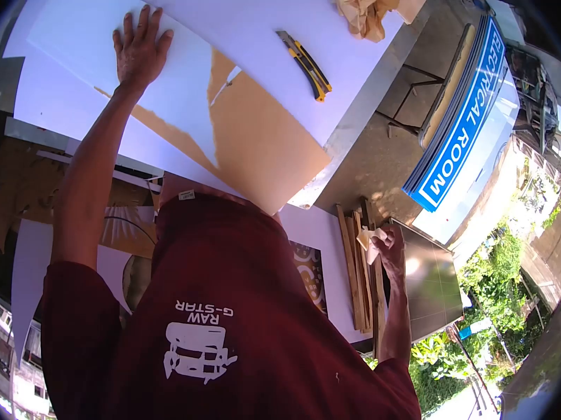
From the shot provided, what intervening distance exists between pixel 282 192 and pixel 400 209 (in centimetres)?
171.0

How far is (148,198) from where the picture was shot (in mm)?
1069

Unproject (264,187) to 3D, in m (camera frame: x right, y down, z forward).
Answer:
(-0.036, -0.051, 0.485)

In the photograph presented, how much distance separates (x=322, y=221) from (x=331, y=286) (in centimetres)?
48.1

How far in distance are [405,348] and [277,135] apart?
1.829 ft

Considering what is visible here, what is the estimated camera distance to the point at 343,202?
155.2cm

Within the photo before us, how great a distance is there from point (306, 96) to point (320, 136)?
0.101 metres

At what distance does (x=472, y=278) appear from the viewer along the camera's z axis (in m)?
3.219

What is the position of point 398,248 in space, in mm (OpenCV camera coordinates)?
(278, 87, 448)

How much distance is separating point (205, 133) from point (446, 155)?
678 mm

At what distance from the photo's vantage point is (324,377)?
17.1 cm

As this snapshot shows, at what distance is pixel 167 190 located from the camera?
509mm

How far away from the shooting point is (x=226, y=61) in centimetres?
31.2

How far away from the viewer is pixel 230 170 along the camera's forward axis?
0.441 metres

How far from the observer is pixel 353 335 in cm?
110.1

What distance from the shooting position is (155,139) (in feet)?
1.212

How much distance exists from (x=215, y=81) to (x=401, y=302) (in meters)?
0.601

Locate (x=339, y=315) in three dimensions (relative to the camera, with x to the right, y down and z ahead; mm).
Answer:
(357, 622, 1141)
